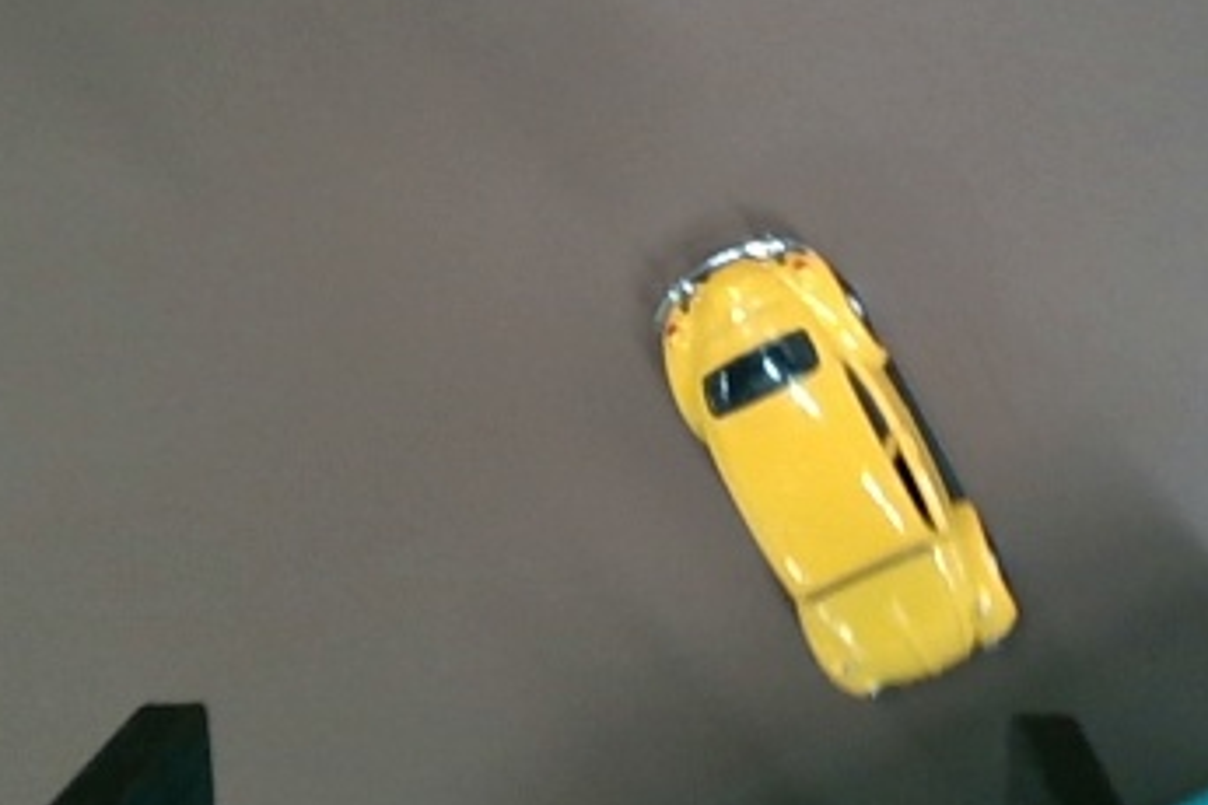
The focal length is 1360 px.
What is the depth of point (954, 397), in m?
0.32
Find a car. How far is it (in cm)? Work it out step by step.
Location: (835, 509)
Endpoints: (716, 256), (945, 674)
Apparent size = √((945 − 716)² + (674 − 256)²) = 477 px
Physical size ≈ 10.8 cm
Depth = focal length × physical size ÷ apparent size = 1360 × 10.8 ÷ 477 = 30.8 cm
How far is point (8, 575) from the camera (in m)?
0.35
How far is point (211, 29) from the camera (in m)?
0.32
